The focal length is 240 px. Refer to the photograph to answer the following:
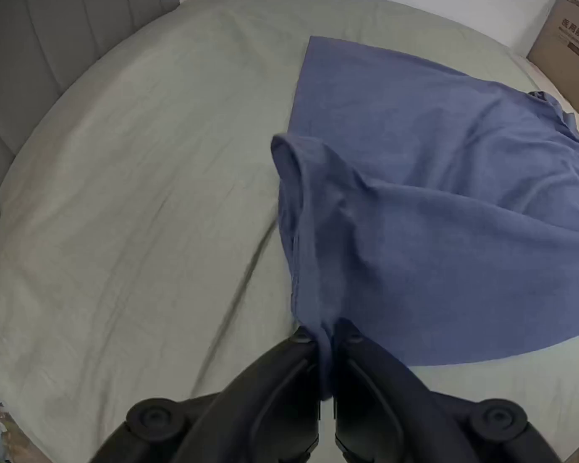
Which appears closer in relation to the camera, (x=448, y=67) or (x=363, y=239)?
(x=363, y=239)

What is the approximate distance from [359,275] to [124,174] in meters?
0.208

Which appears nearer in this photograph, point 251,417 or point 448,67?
point 251,417

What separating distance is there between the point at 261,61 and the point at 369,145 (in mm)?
186

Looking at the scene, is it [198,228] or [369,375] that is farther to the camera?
[198,228]

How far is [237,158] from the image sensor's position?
7.02 inches

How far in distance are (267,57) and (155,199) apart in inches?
8.88

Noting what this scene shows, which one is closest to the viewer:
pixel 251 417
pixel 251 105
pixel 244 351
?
pixel 251 417

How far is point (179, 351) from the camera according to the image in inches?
4.78

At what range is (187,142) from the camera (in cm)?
18.9

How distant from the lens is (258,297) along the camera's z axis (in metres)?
0.135

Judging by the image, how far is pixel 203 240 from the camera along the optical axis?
15.1cm

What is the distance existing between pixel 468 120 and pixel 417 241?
0.171m

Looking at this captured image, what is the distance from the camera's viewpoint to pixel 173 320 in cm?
12.9

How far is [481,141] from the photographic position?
0.174 meters

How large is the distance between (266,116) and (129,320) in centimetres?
19.3

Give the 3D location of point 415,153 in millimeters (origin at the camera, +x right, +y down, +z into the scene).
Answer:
(104, -66, 174)

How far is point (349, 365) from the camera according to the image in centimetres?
7.5

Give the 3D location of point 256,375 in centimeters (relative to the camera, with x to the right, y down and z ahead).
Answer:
(-1.2, 4.7, 6.9)

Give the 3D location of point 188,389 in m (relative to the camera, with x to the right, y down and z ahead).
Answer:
(-0.061, 0.090, 0.111)

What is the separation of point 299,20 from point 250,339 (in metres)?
0.499

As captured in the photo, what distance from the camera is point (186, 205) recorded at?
16.3 cm

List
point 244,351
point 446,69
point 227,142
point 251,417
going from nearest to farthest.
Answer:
point 251,417, point 244,351, point 227,142, point 446,69
